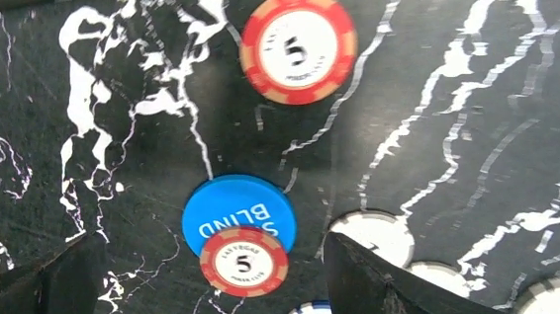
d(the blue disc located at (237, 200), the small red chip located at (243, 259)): 0.03 m
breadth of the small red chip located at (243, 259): 0.04 m
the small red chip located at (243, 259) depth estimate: 0.19 m
